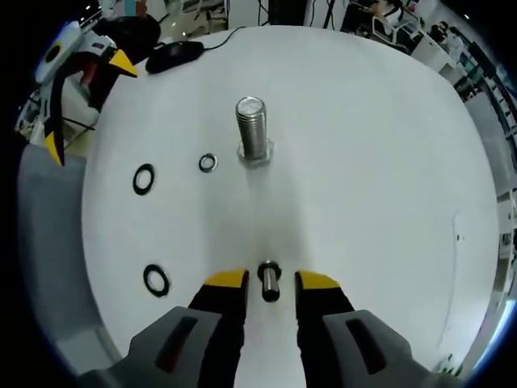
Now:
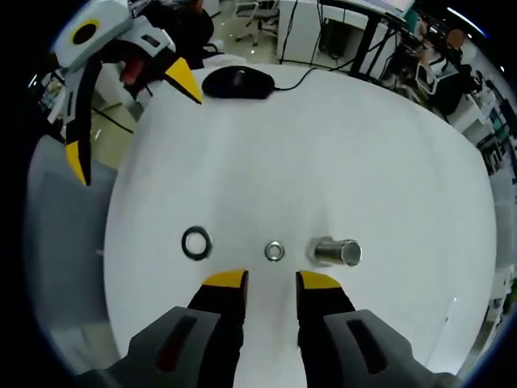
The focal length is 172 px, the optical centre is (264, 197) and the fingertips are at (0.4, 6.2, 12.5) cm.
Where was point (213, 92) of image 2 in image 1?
[154, 69]
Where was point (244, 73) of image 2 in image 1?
[179, 47]
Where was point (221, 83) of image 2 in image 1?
[159, 58]
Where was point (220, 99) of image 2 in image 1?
[159, 73]
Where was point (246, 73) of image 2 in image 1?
[181, 46]
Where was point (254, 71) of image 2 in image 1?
[187, 42]
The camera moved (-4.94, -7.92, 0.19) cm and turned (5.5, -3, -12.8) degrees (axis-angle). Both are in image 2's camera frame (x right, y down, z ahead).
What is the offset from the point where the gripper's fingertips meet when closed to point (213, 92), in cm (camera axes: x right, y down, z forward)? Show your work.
Match in image 1: (154, 69)
Lens distortion: too large to triangulate
Estimated depth ≈ 21.1 cm
Right of the camera ≈ -7.5 cm
Down from the camera ≈ -15.6 cm
Offset = (right, down, depth) − fingertips = (-7.5, -15.6, 21.1) − (0.4, 6.2, 12.5) = (-7.9, -21.8, 8.6) cm
If I closed now, would that point be between the fingertips? no
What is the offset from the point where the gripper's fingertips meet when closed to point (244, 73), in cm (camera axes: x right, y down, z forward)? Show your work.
Match in image 1: (179, 47)
Lens distortion: too large to triangulate
Estimated depth ≈ 20.0 cm
Right of the camera ≈ -2.9 cm
Down from the camera ≈ -17.9 cm
Offset = (right, down, depth) − fingertips = (-2.9, -17.9, 20.0) − (0.4, 6.2, 12.5) = (-3.3, -24.1, 7.5) cm
If I closed now, would that point be between the fingertips? no
